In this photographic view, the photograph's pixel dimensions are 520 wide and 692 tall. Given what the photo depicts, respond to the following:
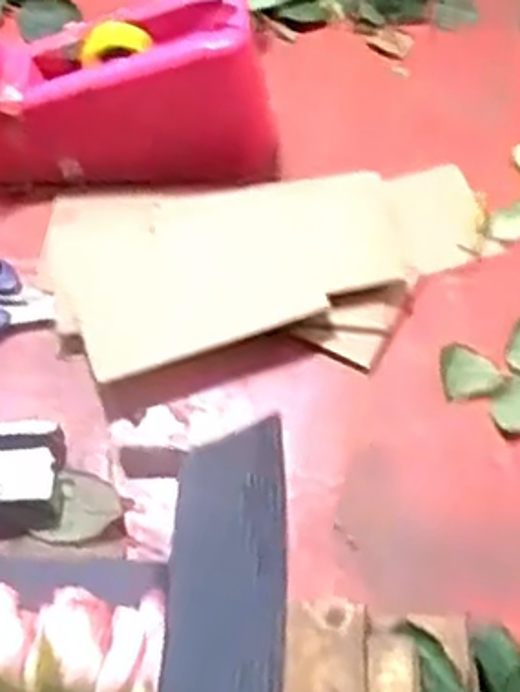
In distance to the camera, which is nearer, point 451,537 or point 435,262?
point 451,537

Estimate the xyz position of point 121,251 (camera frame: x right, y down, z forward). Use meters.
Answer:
(-0.084, -0.058, 0.689)

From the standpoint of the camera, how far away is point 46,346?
0.667m

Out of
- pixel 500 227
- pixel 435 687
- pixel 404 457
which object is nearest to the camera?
pixel 435 687

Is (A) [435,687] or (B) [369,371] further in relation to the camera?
(B) [369,371]

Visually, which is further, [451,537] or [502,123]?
[502,123]

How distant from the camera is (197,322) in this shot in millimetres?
657

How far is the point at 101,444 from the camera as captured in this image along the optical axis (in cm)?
63.5

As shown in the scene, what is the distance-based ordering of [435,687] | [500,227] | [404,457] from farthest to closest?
[500,227]
[404,457]
[435,687]

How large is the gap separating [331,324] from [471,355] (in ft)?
0.265

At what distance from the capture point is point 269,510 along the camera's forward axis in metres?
0.383

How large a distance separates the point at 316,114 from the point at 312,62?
0.142 ft

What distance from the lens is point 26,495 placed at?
1.960 ft

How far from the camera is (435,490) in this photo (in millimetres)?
608

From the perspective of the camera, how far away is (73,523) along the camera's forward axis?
606 mm

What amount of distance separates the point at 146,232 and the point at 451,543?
0.260 m

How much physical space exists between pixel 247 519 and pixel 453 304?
0.312 meters

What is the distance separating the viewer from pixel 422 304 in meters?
0.666

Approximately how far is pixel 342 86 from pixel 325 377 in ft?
0.738

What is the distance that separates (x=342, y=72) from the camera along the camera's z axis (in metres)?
0.765

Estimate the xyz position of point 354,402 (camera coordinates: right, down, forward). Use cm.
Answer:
(5.3, 3.1, 63.6)

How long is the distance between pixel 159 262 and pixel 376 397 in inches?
6.08

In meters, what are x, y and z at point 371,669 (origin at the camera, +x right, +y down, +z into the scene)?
(0.052, 0.150, 0.543)
